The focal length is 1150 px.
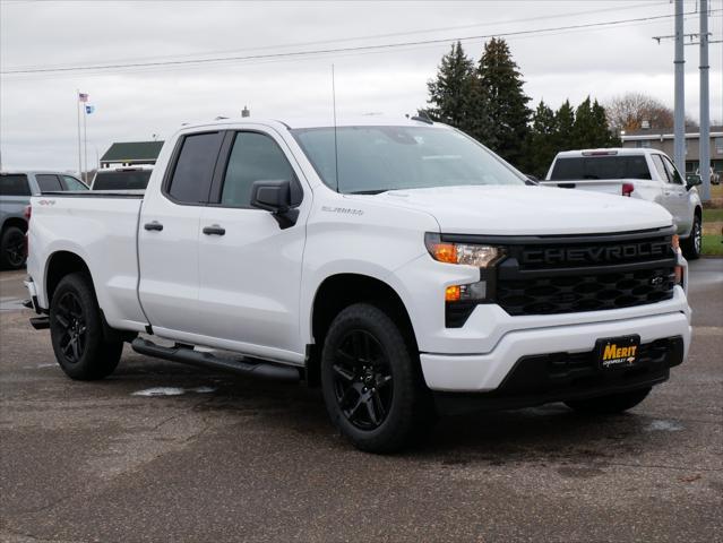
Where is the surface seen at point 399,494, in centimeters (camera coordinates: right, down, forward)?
(18, 104, 535)

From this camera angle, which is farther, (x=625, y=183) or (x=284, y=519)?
(x=625, y=183)

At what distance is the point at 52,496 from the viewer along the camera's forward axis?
5504mm

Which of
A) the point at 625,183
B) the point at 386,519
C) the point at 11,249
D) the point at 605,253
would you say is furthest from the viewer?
the point at 11,249

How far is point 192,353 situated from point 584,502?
3.23 meters

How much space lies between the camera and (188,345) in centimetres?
782

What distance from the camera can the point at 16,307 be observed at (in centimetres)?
1470

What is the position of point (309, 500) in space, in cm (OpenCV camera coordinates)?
(-24, 106, 529)

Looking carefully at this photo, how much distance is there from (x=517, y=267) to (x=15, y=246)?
17.9 m

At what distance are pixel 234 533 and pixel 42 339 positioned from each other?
7.10m

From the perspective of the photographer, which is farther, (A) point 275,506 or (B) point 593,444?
(B) point 593,444

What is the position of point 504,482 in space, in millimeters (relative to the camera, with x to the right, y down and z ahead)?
(685, 1014, 5520)

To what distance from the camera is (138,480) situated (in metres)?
5.76

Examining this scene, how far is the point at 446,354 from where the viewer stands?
5.65 metres

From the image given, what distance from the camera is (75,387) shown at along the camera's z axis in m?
8.59

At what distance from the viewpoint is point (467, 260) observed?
564cm

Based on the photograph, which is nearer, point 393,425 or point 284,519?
point 284,519

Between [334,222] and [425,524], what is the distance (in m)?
2.02

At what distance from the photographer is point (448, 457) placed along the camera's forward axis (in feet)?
19.9

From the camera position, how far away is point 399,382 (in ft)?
19.2

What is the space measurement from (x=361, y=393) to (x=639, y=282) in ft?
5.23

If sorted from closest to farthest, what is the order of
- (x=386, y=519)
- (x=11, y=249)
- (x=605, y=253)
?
1. (x=386, y=519)
2. (x=605, y=253)
3. (x=11, y=249)

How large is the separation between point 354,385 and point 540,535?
1786 millimetres
